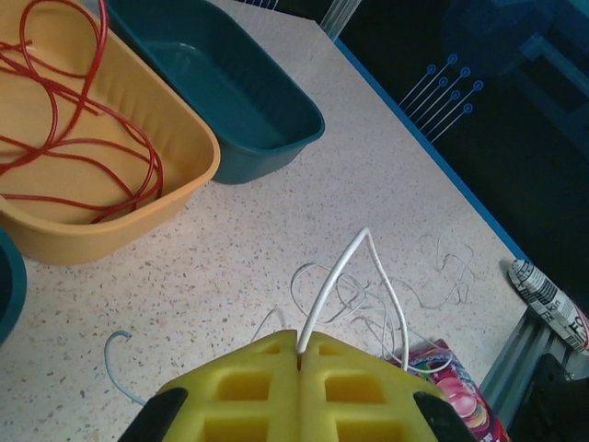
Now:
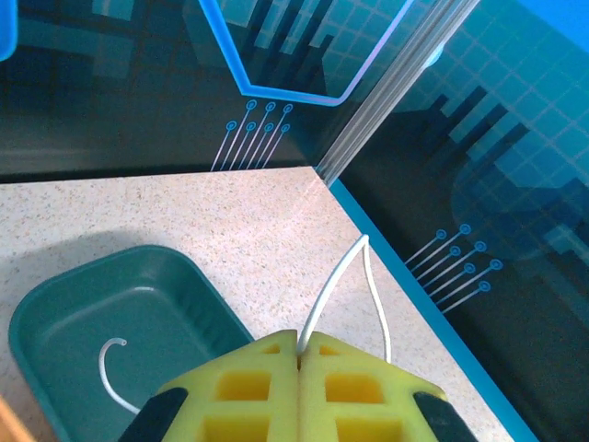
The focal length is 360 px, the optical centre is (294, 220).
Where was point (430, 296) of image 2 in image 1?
[420, 130]
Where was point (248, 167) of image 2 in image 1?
[260, 5]
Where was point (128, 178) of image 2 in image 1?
out of view
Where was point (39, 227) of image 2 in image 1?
out of view
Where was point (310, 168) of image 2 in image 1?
[314, 22]
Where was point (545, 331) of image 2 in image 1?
[517, 136]
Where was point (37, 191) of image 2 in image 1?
out of view
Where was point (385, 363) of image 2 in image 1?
on the gripper
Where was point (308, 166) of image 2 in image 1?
[312, 20]
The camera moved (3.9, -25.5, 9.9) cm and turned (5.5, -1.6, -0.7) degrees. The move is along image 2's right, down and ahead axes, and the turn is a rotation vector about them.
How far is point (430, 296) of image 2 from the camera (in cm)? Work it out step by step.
In image 1: (420, 130)
Lens distortion: small
Corrected for the turn = (420, 130) rotated by (-5.5, 1.6, 0.7) degrees = (430, 167)
Parallax in y = 167 - 296 = -129 px
Pixels from centre = 167 - 220 = -53 px
Depth = (focal length × move down - pixels from centre × move ahead) / parallax = (360 × (-25.5) - (-53) × 9.9) / (-129) = (-9180 - (-524.7)) / (-129) = -8655.3 / (-129) = 67.1 cm
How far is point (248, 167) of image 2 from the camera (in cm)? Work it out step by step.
In image 1: (260, 5)
Lens distortion: small
Corrected for the turn = (260, 5) rotated by (-5.5, 1.6, 0.7) degrees = (274, 50)
Parallax in y = 50 - 167 = -117 px
Pixels from centre = 50 - 220 = -170 px
Depth = (focal length × move down - pixels from centre × move ahead) / parallax = (360 × (-25.5) - (-170) × 9.9) / (-117) = (-9180 - (-1683)) / (-117) = -7497 / (-117) = 64.1 cm
